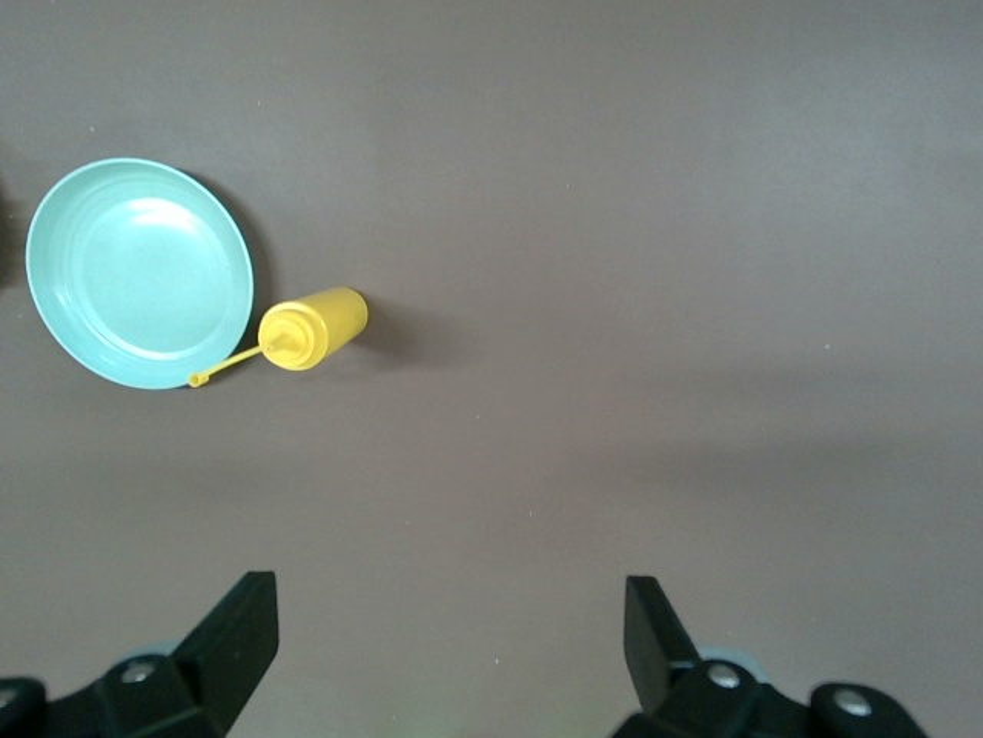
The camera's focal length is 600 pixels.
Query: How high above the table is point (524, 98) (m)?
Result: 0.00 metres
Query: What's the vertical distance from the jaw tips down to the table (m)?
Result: 0.39 metres
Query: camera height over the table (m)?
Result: 0.54 metres
